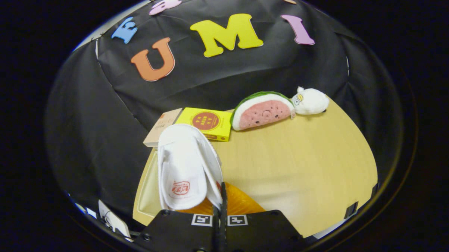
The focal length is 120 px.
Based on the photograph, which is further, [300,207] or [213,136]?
[213,136]

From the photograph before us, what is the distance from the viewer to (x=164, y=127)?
566 mm

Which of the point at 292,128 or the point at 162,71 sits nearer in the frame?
the point at 292,128

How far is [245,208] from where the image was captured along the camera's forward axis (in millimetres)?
79

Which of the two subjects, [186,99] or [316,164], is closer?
[316,164]

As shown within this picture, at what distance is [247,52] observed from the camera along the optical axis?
0.569m

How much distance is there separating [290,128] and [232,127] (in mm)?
271

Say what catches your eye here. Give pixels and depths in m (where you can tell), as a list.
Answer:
- orange storage box (161, 128): 0.572 m
- yellow box (208, 123): 0.565 m
- white slippers (185, 165)

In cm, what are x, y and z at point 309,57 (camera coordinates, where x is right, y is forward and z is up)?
(56.4, 50.1, 53.2)

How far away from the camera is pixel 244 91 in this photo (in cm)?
75.7

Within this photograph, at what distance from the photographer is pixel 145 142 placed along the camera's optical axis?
0.511 metres

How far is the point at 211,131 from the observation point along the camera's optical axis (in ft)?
1.727

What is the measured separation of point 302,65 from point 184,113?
83.0 centimetres

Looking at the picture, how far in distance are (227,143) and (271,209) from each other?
36.0 cm

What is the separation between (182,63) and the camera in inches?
24.15

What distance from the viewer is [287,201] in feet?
0.827

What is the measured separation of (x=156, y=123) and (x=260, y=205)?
0.678 m

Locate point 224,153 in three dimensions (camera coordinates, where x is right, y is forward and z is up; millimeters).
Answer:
(2, 482, -130)
